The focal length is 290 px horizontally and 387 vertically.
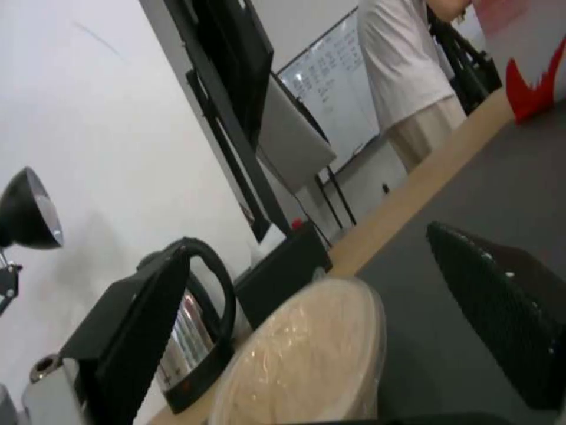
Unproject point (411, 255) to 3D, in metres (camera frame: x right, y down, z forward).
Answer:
(0.193, 0.045, 0.431)

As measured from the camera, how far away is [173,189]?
714mm

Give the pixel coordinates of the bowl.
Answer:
(307, 353)

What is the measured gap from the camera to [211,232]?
73.4 centimetres

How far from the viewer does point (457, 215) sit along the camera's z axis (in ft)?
1.401

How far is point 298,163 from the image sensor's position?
2.024 m

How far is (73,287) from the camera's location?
67.5 cm

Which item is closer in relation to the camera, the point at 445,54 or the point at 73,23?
the point at 73,23

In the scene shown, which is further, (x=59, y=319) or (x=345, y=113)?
(x=345, y=113)

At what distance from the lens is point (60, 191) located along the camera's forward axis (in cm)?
66.3

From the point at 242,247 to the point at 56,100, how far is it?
19.88 inches

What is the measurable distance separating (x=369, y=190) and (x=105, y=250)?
268.3cm

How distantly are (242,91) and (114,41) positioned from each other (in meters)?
0.349

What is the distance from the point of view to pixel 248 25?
696mm

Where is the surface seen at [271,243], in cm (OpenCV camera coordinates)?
(-2.9, 5.1, 69.6)

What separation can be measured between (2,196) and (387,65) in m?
1.324

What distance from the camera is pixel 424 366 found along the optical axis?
9.80 inches

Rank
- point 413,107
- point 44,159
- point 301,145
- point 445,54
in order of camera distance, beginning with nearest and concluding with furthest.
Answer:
point 44,159 → point 413,107 → point 445,54 → point 301,145
